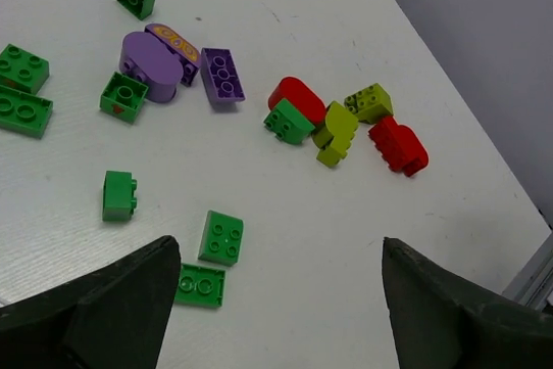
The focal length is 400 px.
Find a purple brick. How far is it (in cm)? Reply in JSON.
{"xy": [220, 77], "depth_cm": 41.7}
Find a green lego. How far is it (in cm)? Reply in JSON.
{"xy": [5, 107], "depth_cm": 32.2}
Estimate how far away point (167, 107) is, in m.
0.400
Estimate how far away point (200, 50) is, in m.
0.446
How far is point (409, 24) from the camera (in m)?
0.682
